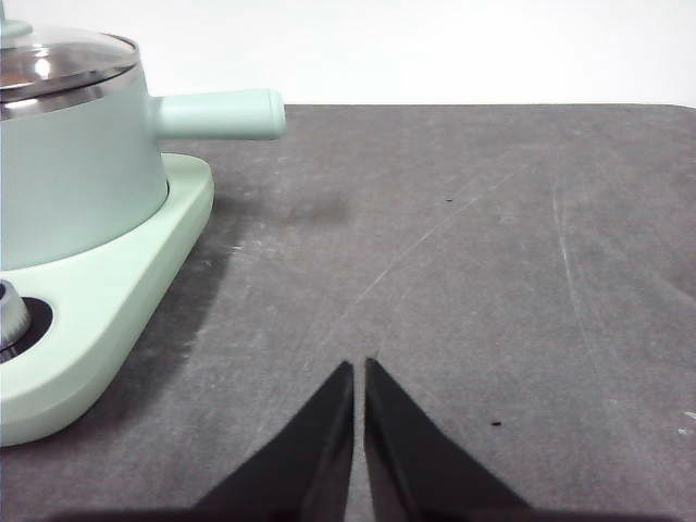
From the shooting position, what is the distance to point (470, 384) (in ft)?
0.887

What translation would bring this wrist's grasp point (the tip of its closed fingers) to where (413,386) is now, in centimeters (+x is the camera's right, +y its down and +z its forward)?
(3.0, 4.0, 14.6)

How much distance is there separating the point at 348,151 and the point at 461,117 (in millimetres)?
189

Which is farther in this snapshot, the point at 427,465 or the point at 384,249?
the point at 384,249

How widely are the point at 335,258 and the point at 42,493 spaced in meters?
0.225

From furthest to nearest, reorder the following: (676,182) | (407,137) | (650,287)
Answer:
(407,137)
(676,182)
(650,287)

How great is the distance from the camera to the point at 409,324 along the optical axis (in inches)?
12.25

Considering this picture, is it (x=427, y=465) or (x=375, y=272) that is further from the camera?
(x=375, y=272)

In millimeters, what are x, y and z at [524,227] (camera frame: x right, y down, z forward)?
(140, -26, 410)

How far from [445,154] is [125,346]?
0.398 metres

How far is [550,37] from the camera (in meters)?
0.644

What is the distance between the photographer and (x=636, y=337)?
0.301 metres

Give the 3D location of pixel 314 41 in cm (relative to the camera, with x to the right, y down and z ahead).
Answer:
(-5.6, -29.1, 65.8)

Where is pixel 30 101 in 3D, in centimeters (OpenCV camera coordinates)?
(-15.4, -7.5, 23.3)

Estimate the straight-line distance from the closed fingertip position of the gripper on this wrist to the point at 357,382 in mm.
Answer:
154

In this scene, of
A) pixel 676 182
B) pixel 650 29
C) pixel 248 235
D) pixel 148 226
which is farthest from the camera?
pixel 650 29

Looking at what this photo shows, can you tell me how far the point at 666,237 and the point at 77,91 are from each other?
1.381 ft

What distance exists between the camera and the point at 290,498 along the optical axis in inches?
2.69

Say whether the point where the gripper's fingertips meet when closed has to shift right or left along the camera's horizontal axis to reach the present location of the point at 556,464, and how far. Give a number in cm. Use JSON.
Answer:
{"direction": "right", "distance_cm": 9.2}

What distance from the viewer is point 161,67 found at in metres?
0.683

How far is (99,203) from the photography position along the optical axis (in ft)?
0.907

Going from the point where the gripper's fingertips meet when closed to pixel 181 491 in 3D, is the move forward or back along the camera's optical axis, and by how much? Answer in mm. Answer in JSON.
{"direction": "forward", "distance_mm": 96}

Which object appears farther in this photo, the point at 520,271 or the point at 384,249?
the point at 384,249

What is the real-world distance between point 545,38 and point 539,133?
0.145 metres

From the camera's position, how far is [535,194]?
462 millimetres

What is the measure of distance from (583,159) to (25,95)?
50.0 cm

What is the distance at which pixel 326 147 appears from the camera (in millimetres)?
564
